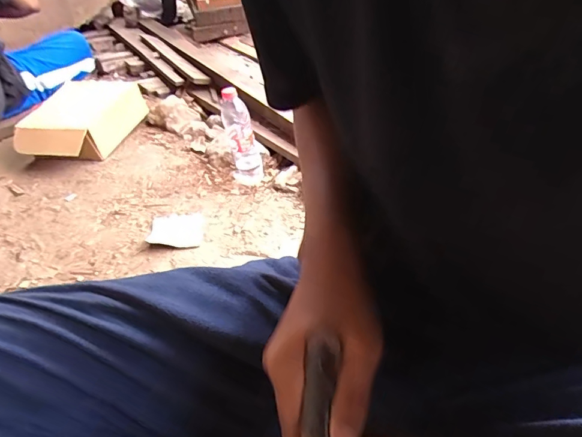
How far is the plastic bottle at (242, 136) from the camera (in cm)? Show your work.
Edge pixels: (231, 86), (251, 186)
Real size ~ 24.7 cm
Apparent size = sqrt((251 - 231)**2 + (186 - 86)**2) = 102 px
Focal length ~ 410 px
Distance = focal length * real size / apparent size = 410 * 24.7 / 102 = 99.3 cm
